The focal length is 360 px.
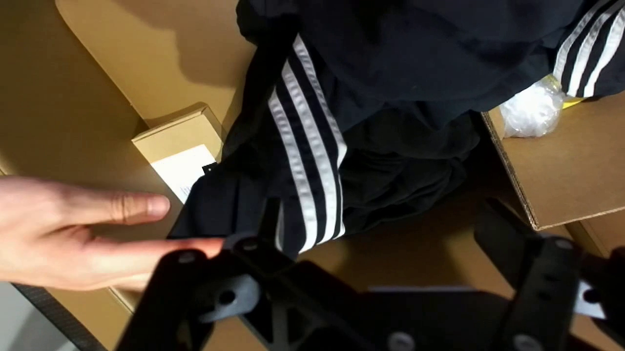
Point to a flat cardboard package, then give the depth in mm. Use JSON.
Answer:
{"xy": [185, 139], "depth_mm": 603}

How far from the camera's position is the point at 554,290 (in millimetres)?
88

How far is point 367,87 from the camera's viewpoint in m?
0.291

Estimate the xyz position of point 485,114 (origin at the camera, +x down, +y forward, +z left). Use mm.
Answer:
(-61, 350, -166)

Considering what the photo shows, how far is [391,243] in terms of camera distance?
513 millimetres

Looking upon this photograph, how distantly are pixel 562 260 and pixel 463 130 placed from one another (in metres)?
0.386

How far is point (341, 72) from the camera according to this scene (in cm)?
30.0

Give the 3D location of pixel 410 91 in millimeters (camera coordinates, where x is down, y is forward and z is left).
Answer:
(-67, 281, -75)

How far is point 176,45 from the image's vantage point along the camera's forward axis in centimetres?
55.8

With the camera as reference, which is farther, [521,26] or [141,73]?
[141,73]

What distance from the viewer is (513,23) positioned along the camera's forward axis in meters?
0.261

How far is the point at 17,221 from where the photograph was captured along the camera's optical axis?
0.195 metres

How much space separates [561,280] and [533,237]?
0.038 m

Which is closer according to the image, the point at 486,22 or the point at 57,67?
the point at 486,22

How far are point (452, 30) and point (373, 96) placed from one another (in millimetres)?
75

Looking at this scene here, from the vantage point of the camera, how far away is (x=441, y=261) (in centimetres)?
46.8

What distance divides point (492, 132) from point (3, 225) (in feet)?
1.289

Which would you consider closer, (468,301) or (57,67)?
(468,301)
